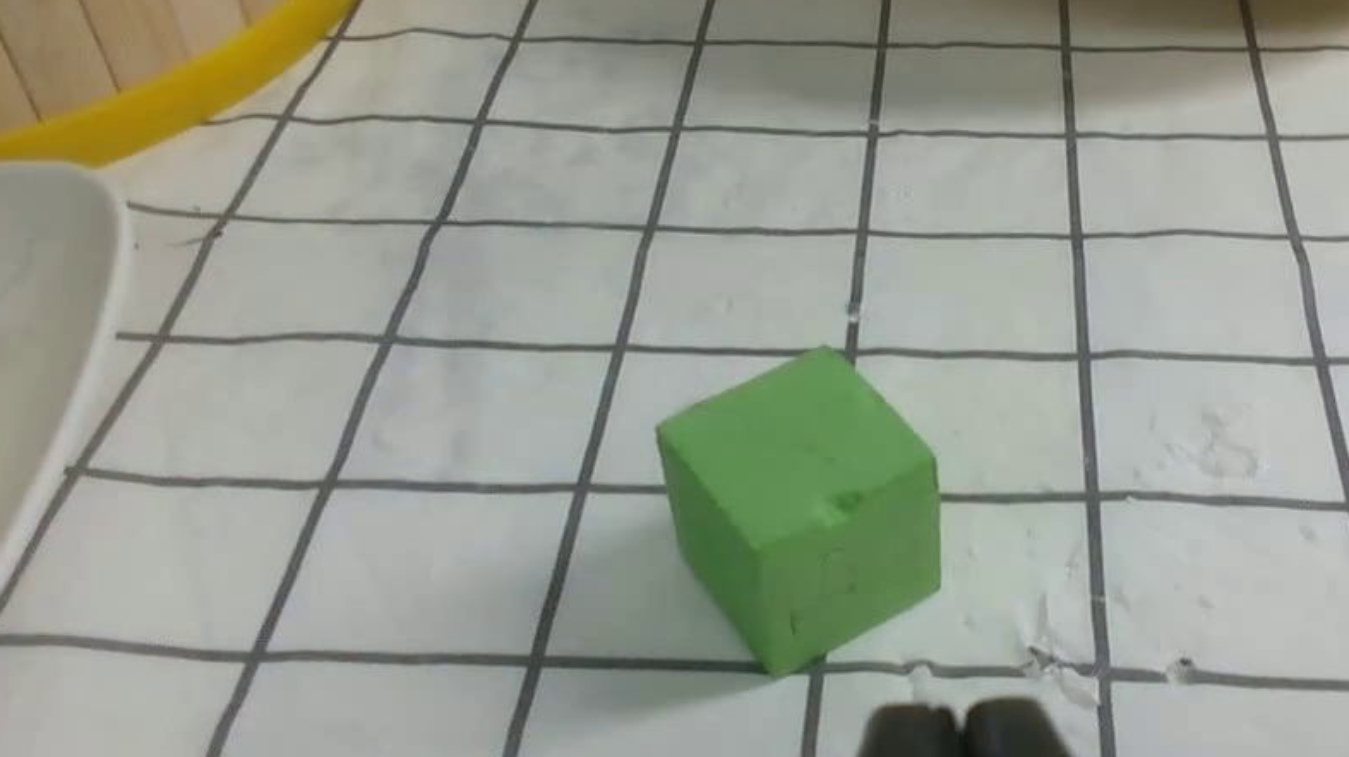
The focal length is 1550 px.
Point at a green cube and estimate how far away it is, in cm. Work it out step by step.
Pixel: (803, 504)
Endpoints: (738, 384), (877, 625)
Apparent size = sqrt((877 - 738)^2 + (625 - 384)^2) = 278 px
Physical size ≈ 4.8 cm
Depth = focal length * physical size / apparent size = 1550 * 4.8 / 278 = 26.8 cm
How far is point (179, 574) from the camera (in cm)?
28.5
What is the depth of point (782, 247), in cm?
35.2
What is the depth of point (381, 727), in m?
0.26
